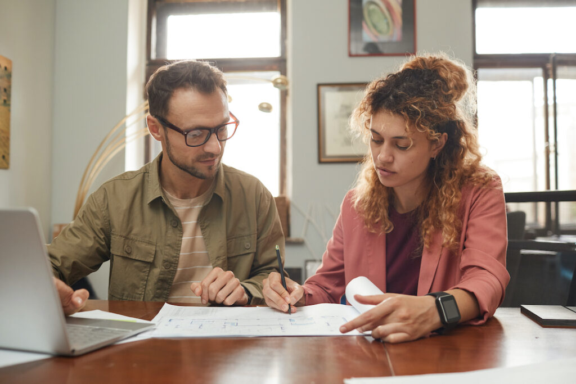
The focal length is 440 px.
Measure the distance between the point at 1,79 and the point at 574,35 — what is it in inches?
158

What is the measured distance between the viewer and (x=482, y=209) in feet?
3.64

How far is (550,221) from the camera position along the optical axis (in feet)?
5.50

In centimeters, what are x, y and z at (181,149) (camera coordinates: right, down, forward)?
(-33, -13, 136)

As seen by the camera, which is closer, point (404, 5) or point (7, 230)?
point (7, 230)

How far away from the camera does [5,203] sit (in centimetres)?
265

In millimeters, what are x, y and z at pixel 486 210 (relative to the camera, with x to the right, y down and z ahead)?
(499, 47, 1104)

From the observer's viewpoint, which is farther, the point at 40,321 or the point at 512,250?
the point at 512,250

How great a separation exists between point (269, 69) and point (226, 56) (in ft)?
1.22

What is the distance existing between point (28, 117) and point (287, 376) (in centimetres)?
300

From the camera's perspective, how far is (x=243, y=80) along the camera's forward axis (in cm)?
344

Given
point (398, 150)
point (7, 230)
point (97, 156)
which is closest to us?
point (7, 230)

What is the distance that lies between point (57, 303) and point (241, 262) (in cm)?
85

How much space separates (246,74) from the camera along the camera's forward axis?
347 centimetres

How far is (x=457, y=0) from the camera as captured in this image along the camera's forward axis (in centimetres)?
313

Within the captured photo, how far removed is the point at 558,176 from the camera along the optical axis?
3248 millimetres

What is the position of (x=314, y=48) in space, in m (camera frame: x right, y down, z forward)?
(0.19, -1.04, 3.17)

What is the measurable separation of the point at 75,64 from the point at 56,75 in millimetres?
163

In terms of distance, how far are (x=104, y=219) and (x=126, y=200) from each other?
0.09 meters

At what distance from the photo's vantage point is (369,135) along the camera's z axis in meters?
1.38

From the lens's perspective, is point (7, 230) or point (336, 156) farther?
point (336, 156)

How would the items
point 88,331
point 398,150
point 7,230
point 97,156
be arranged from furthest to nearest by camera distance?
point 97,156
point 398,150
point 88,331
point 7,230

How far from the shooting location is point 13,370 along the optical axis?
23.1 inches
